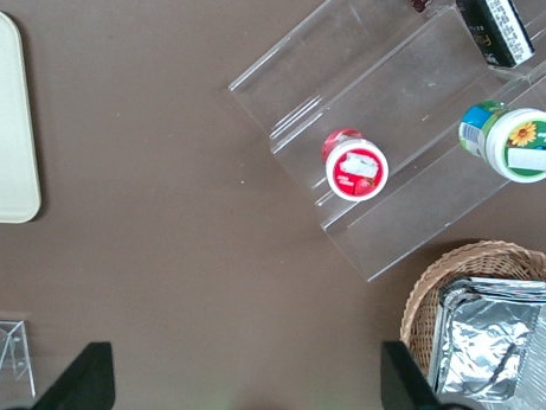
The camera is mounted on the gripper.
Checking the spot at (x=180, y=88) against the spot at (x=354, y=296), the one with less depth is the spot at (x=180, y=88).
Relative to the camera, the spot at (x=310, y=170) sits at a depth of 22.6 inches.
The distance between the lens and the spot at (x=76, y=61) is 21.4 inches.
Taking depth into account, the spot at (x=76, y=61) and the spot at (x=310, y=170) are 12.4 inches apart.
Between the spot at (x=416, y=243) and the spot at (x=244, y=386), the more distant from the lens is the spot at (x=244, y=386).
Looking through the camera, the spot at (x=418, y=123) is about 21.6 inches away.
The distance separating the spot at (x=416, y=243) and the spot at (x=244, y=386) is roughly 15.1 inches.
